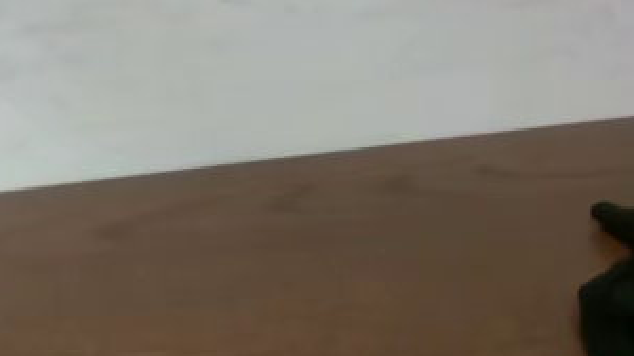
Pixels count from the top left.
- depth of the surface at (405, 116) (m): 0.611
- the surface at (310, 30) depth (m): 0.573
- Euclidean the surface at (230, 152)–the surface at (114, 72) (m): 0.121
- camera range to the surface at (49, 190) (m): 0.599
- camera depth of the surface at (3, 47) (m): 0.551
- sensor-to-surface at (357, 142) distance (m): 0.617
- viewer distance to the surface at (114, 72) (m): 0.569
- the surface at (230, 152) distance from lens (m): 0.609
